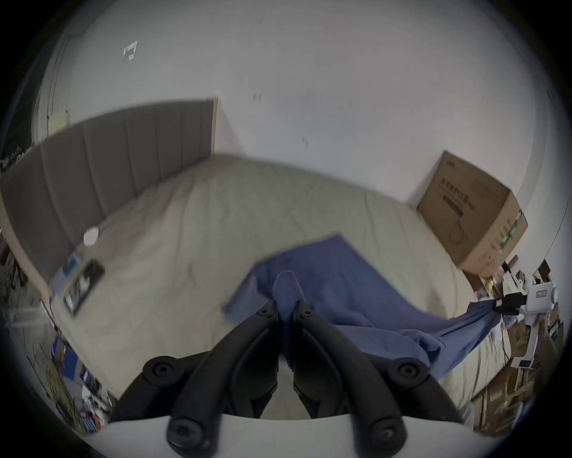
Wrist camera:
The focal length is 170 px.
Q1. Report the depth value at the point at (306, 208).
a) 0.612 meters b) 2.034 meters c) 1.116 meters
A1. a) 0.612 meters

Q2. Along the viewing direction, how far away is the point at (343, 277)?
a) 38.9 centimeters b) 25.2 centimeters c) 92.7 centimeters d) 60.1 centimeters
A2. a) 38.9 centimeters

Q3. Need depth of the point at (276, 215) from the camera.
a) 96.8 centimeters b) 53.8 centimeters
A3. b) 53.8 centimeters

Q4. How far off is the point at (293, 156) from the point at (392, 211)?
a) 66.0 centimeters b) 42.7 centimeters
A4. a) 66.0 centimeters

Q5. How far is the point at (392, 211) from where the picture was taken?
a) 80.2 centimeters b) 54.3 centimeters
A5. a) 80.2 centimeters

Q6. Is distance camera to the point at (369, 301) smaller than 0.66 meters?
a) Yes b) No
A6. a) Yes

